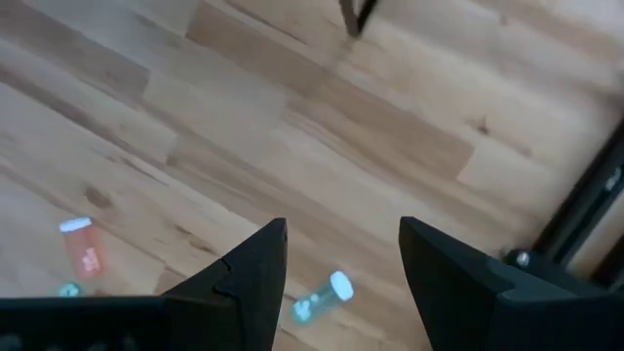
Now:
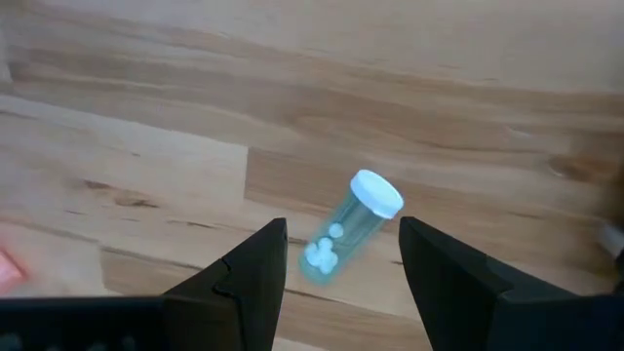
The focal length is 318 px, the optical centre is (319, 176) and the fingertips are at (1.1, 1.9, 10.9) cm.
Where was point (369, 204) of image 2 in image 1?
[337, 290]
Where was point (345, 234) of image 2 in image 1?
[319, 301]
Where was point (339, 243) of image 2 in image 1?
[314, 306]
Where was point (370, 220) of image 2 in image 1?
[334, 299]
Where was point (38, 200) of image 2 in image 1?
[140, 227]
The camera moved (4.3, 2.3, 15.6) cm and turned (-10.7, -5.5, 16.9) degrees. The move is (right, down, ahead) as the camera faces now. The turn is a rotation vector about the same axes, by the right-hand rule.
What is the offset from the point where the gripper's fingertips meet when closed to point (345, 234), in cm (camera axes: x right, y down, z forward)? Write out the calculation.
Match in image 1: (319, 301)
Lens distortion: small
With the camera's turn undone = (319, 301) rotated by (10.7, 5.5, -16.9) degrees = (375, 229)
Disparity in x = 375 - 345 = 30 px
Pixels from centre = 375 - 319 = 56 px
Depth = (focal length · move right - pixels from centre · move ahead) / disparity = (318 · 4.3 - 56 · 15.6) / 30 = (1367.4 - 873.6) / 30 = 493.8 / 30 = 16.5 cm
Right of the camera = (x - centre x) · depth / focal length = (345 - 319) · 16.5 / 318 = 1.3 cm
Down from the camera = (y - centre y) · depth / focal length = (234 - 176) · 16.5 / 318 = 3.0 cm
Offset = (right, down, depth) - fingertips = (1.3, 3.0, 16.5) - (1.1, 1.9, 10.9) = (0.2, 1.1, 5.6) cm
Would the fingertips close on that exact spot? no
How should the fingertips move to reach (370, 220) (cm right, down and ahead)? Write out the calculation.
Match in image 1: (334, 299)
Lens distortion: small
With the camera's turn undone = (334, 299) rotated by (10.7, 5.5, -16.9) degrees = (388, 223)
Disparity in x = 388 - 370 = 18 px
Pixels from centre = 388 - 319 = 69 px
Depth = (focal length · move right - pixels from centre · move ahead) / disparity = (318 · 4.3 - 69 · 15.6) / 18 = (1367.4 - 1076.4) / 18 = 291 / 18 = 16.2 cm
Right of the camera = (x - centre x) · depth / focal length = (370 - 319) · 16.2 / 318 = 2.6 cm
Down from the camera = (y - centre y) · depth / focal length = (220 - 176) · 16.2 / 318 = 2.2 cm
Offset = (right, down, depth) - fingertips = (2.6, 2.2, 16.2) - (1.1, 1.9, 10.9) = (1.5, 0.3, 5.3) cm
Would the fingertips close on that exact spot? no
